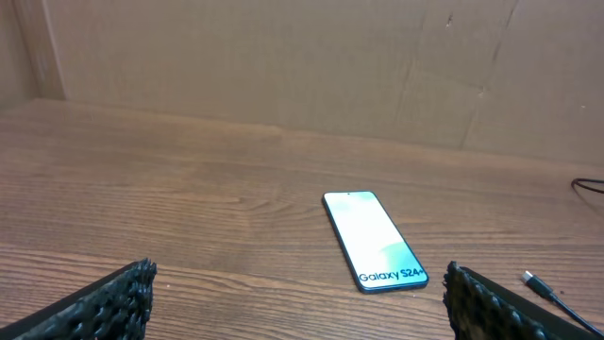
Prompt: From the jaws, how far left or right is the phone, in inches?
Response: right 3.3

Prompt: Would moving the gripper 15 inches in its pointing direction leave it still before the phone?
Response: no

